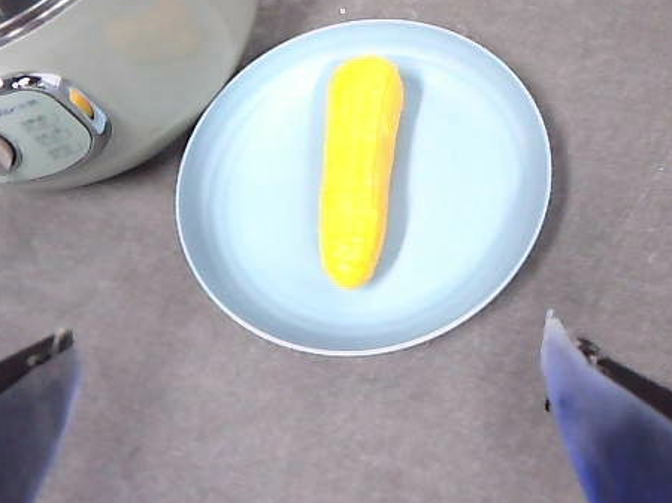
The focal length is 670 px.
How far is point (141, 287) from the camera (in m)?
0.382
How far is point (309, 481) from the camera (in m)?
0.316
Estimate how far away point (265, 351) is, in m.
0.348
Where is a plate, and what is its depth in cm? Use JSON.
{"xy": [472, 160], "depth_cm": 36.5}
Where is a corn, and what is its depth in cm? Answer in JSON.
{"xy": [366, 93], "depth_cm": 35.8}
